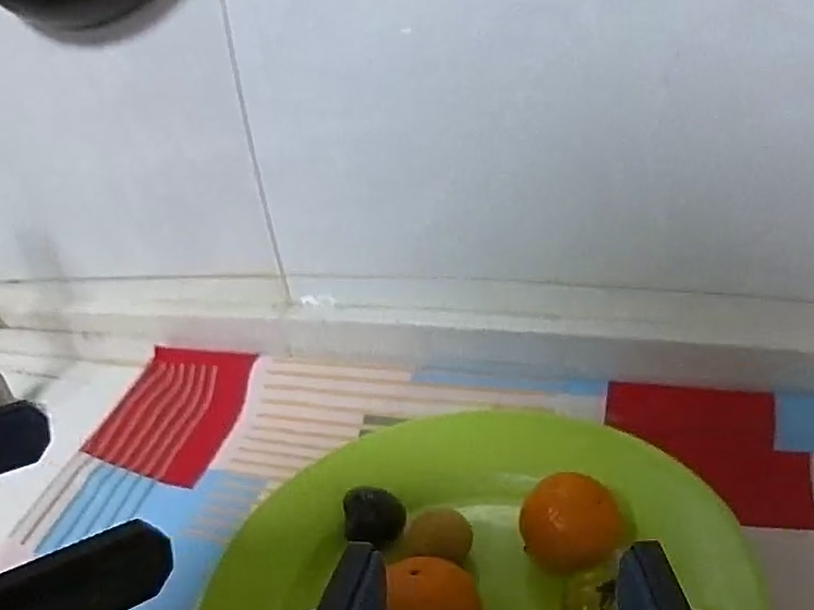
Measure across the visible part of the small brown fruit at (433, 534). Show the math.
Actual size ≈ 2.7 cm
Endpoints: (406, 532), (473, 538)
Apparent size = √((473 − 406)² + (538 − 532)²) = 67 px
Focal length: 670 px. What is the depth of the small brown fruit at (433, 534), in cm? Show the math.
Depth = focal length × actual size ÷ apparent size = 670 × 2.7 ÷ 67 = 27.0 cm
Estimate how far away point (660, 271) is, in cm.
32.0
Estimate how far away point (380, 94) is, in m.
0.294
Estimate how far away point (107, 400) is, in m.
0.395
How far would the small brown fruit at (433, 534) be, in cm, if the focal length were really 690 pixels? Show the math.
Depth = focal length × actual size ÷ apparent size = 690 × 2.7 ÷ 67 = 27.8 cm
